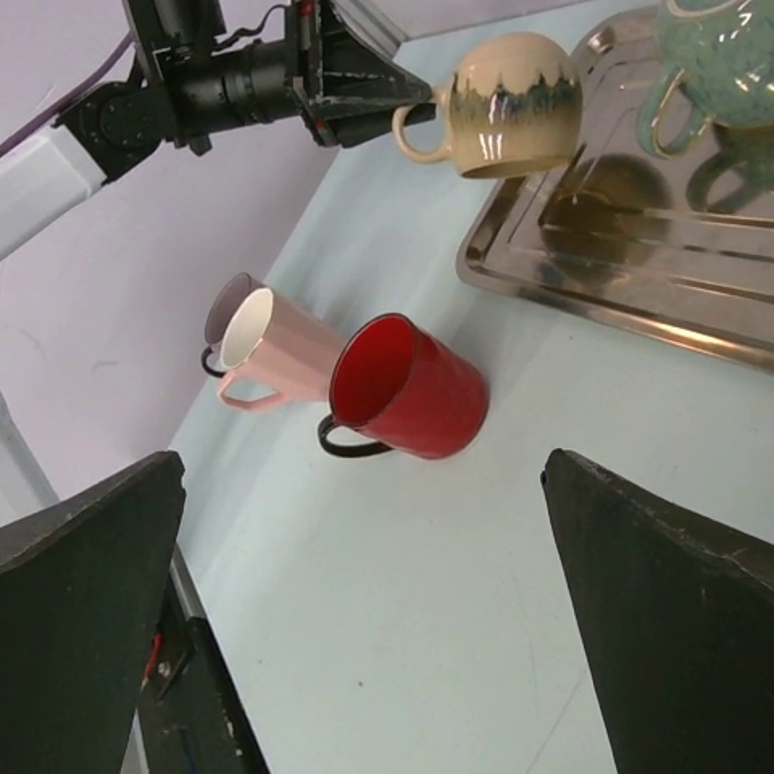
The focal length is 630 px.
1. How far in front of the tool tip does the tray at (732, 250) sit along the tool axis, ignoring sideways offset? In mm, please. Number only.
218
2. How much left-right adjustment before the fingers are lined up with the red mug? In mm, please. Number only. Use signs: + is right.
23
3. Teleop check — nudging the hand 400 mm forward, would it still be short of the red mug? Write 1 for yes and 0 for no.
0
4. The tray left of the gripper? Write 1 for yes and 0 for no.
0
